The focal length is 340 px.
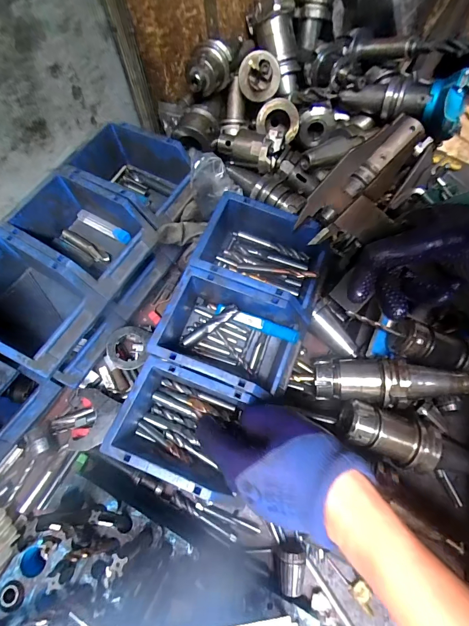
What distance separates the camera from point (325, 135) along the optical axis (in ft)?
1.660

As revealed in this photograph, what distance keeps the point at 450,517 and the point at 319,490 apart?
0.806 ft

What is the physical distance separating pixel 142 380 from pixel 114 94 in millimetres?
380

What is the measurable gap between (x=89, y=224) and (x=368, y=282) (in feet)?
1.241

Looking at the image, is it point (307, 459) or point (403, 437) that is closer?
point (307, 459)

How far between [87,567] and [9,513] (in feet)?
0.402

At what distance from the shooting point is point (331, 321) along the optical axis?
434 millimetres

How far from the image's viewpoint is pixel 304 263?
0.431 metres

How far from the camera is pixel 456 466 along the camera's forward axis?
1.254 feet

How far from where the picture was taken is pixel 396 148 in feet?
1.516

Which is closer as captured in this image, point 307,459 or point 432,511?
point 307,459

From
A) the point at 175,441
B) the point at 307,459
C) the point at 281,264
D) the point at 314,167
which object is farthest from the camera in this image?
the point at 314,167

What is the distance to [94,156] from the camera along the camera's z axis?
17.78 inches

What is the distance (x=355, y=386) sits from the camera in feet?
1.299

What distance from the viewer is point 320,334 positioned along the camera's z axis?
0.440 metres

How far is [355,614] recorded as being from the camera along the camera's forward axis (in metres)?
0.358

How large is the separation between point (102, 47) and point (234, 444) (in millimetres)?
469

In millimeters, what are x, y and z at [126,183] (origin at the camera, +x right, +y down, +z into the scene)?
(-158, -190, 492)

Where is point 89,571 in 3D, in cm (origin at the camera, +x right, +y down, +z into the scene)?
(-14.4, 25.6, 33.4)

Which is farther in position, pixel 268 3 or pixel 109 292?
pixel 268 3

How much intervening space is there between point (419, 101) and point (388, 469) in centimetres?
48.3

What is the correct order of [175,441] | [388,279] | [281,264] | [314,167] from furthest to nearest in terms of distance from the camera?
[314,167], [281,264], [175,441], [388,279]

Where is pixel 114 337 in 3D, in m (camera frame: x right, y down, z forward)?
(-0.157, 0.033, 0.442)
